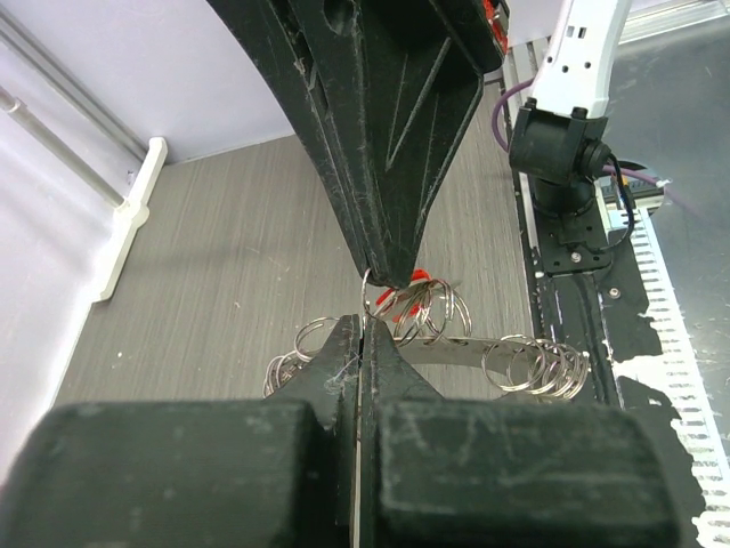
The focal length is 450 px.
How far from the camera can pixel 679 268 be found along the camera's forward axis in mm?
452

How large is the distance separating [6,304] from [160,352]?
0.803ft

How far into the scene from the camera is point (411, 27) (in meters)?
0.132

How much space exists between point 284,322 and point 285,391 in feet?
1.710

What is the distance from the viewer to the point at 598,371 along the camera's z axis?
17.11 inches

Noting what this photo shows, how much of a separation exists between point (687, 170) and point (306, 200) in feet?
1.629

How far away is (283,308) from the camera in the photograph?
60.9 cm

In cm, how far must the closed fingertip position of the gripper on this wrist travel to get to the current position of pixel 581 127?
35.0

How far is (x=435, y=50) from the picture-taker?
0.451 ft

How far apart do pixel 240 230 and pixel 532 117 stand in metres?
0.471

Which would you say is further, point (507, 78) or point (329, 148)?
point (507, 78)

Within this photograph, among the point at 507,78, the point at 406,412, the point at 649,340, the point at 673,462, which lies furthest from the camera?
the point at 507,78

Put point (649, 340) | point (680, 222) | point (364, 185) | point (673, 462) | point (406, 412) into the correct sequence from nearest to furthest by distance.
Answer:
point (406, 412), point (364, 185), point (673, 462), point (649, 340), point (680, 222)

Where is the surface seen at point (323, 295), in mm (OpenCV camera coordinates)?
(-56, 25, 596)

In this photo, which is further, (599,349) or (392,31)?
(599,349)

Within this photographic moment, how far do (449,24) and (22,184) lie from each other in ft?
2.642

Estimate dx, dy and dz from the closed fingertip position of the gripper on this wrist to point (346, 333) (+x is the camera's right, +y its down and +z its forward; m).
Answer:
(-0.003, -0.001, -0.025)

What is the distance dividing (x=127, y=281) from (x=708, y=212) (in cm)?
82.4

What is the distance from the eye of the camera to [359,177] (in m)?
0.129

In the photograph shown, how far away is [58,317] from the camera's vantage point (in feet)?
2.385

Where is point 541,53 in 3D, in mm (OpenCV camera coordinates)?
(266, -337, 670)

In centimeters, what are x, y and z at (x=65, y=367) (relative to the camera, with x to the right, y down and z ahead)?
(-47.9, 14.5, 70.6)

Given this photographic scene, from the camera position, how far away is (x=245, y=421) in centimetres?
3.4

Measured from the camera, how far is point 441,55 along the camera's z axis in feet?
0.448

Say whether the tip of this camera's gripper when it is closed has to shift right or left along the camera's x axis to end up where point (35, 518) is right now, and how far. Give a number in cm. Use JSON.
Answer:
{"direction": "left", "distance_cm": 2.0}

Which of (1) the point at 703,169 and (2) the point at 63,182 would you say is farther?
(2) the point at 63,182

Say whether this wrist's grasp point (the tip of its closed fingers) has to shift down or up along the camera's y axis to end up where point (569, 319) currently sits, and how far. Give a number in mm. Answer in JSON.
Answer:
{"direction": "down", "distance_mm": 28}
